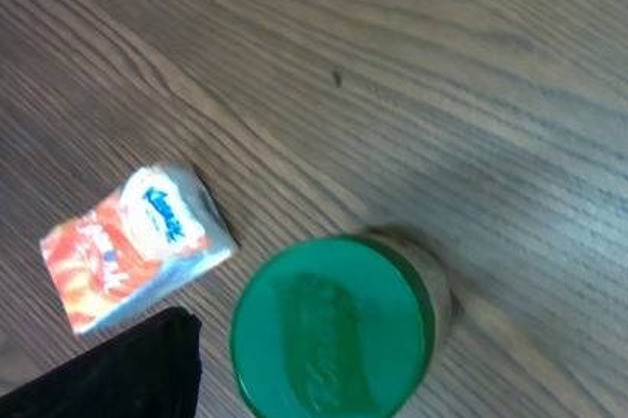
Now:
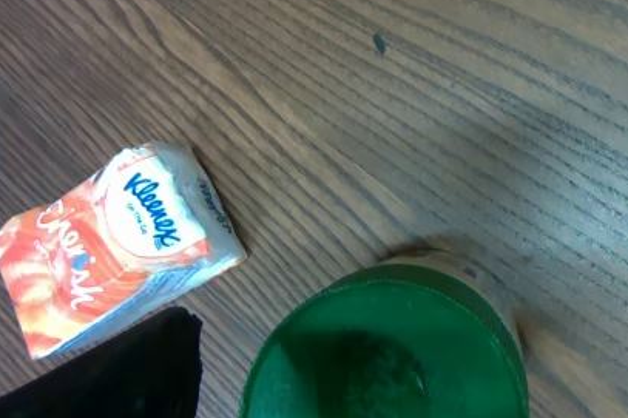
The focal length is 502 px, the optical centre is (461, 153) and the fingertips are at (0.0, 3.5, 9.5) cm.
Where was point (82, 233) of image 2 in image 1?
[111, 234]
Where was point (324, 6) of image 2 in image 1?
[293, 51]
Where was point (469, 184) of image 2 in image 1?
[411, 183]
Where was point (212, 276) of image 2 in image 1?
[211, 267]
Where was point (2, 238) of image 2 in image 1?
[48, 243]
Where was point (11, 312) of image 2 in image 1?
[55, 304]
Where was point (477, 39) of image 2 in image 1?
[413, 69]
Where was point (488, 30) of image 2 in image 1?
[421, 62]
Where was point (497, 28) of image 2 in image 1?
[428, 60]
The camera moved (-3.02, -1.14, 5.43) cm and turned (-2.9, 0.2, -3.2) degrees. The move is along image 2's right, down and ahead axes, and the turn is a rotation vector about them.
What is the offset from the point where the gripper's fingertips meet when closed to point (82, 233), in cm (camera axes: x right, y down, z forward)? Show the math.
Same point in image 1: (111, 234)
Lens distortion: small
Without the rotation = (111, 234) rotated by (2.9, -0.2, 3.2) degrees = (107, 189)
Disparity in y = 189 − 233 = -44 px
Pixels from centre = 189 − 153 = 36 px
Depth = (focal length × move down − pixels from centre × move ahead) / disparity = (502 × (-1.14) − 36 × 5.43) / (-44) = (-572.28 − 195.48) / (-44) = -767.76 / (-44) = 17.4 cm
Right of the camera ≈ -13.3 cm
Down from the camera ≈ 2.8 cm
From the fingertips = (right, down, depth) − fingertips = (-13.3, 2.8, 17.4) − (0.0, 3.5, 9.5) = (-13.3, -0.7, 7.9) cm
If I closed now, would that point be between the fingertips? no
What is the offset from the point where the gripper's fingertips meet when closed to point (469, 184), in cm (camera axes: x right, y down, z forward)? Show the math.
Same point in image 1: (411, 183)
Lens distortion: small
Without the rotation = (411, 183) rotated by (2.9, -0.2, 3.2) degrees = (408, 155)
Disparity in x = 408 − 469 = -61 px
Pixels from centre = 408 − 461 = -53 px
Depth = (focal length × move right − pixels from centre × move ahead) / disparity = (502 × (-3.02) − (-53) × 5.43) / (-61) = (-1516.04 − (-287.79)) / (-61) = -1228.25 / (-61) = 20.1 cm
Right of the camera = (x − centre x) × depth / focal length = (469 − 461) × 20.1 / 502 = 0.3 cm
Down from the camera = (y − centre y) × depth / focal length = (184 − 153) × 20.1 / 502 = 1.2 cm
From the fingertips = (right, down, depth) − fingertips = (0.3, 1.2, 20.1) − (0.0, 3.5, 9.5) = (0.3, -2.3, 10.6) cm
If I closed now, would that point be between the fingertips? no
